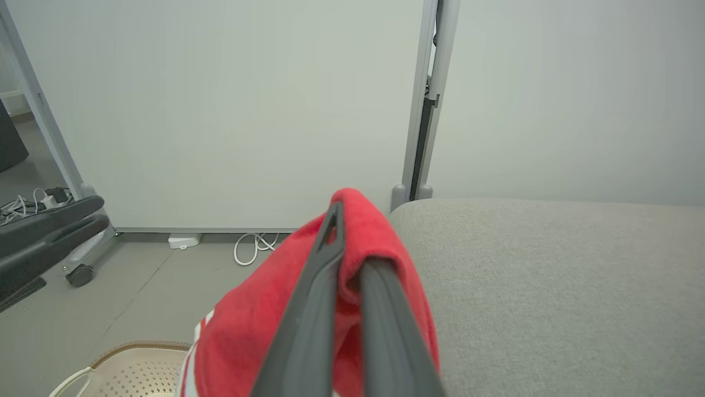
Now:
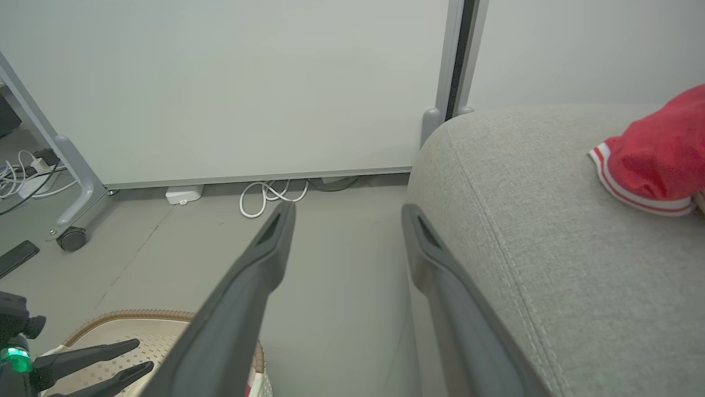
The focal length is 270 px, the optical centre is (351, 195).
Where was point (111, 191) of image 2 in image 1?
[117, 232]
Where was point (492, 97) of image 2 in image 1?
[446, 179]
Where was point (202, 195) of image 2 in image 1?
[201, 242]
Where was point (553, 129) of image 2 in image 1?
[463, 223]
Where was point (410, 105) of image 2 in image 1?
[382, 181]
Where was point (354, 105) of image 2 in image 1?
[338, 178]
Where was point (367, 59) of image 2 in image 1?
[349, 147]
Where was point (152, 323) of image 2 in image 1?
[162, 353]
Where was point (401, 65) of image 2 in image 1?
[375, 153]
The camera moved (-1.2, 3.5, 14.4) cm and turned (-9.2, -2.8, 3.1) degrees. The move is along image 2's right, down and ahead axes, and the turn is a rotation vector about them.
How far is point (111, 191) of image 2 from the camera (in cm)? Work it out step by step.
Match in image 1: (117, 232)
Lens distortion: too large to triangulate
Estimated depth ≈ 79.9 cm
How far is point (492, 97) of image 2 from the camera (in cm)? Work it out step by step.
Match in image 1: (446, 179)
Lens distortion: small
Without the rotation = (446, 179) rotated by (9.2, 2.8, -3.1) degrees = (461, 128)
Disparity in x = 461 - 492 = -31 px
Pixels from centre = 461 - 351 = 110 px
Depth = (focal length * move right - pixels from centre * move ahead) / disparity = (270 * (-1.2) - 110 * 14.4) / (-31) = (-324 - 1584) / (-31) = -1908 / (-31) = 61.5 cm
